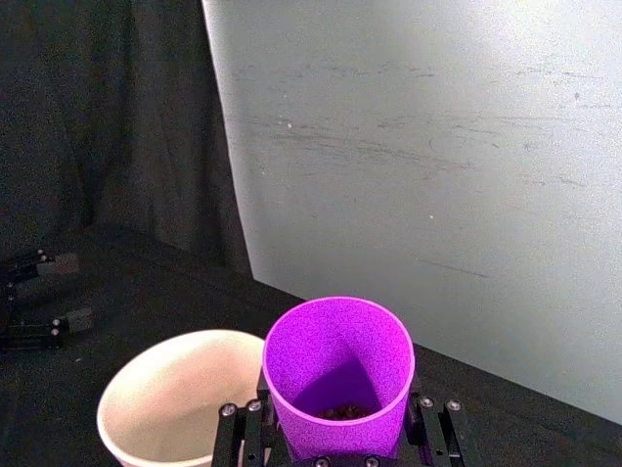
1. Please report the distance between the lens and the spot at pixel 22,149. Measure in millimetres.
around 703 millimetres
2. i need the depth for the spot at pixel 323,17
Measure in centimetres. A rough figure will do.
around 69 centimetres
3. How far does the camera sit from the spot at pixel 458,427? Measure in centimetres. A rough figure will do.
around 13 centimetres
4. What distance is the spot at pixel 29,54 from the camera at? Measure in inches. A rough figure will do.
around 26 inches
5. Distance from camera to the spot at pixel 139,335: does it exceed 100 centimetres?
no
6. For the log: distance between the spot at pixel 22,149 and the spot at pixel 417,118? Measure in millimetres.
around 715 millimetres
